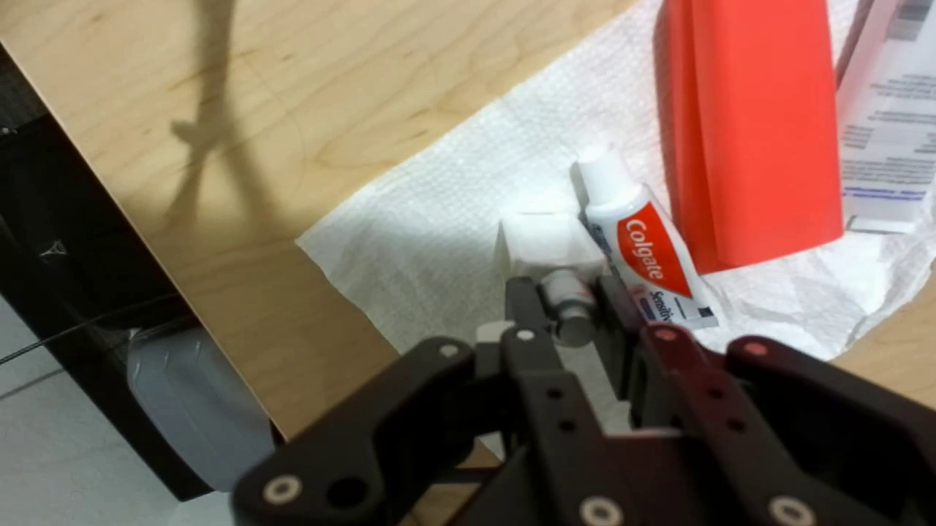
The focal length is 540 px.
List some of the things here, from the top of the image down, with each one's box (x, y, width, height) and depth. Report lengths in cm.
- white paper towel: [297, 0, 639, 359]; 22.3 cm
- red case: [667, 0, 176, 273]; 17.0 cm
- Colgate toothpaste tube: [578, 148, 140, 181]; 20.7 cm

